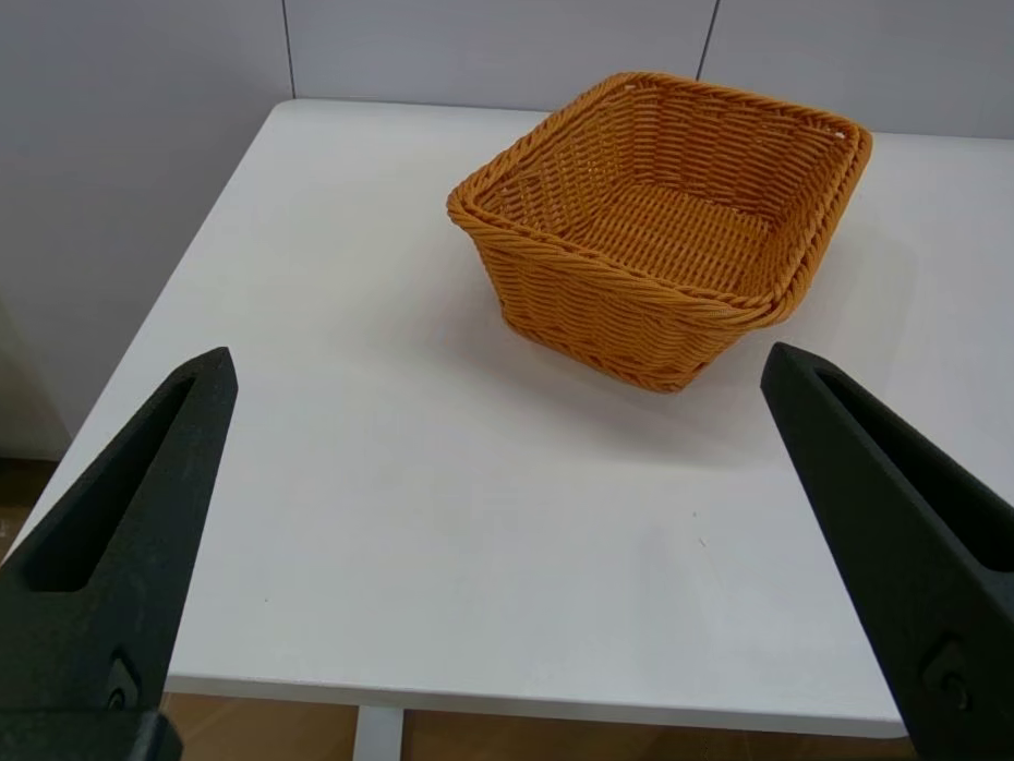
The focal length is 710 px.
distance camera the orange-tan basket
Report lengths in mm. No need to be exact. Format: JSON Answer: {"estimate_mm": 548}
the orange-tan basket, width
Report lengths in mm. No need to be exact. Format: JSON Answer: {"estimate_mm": 197}
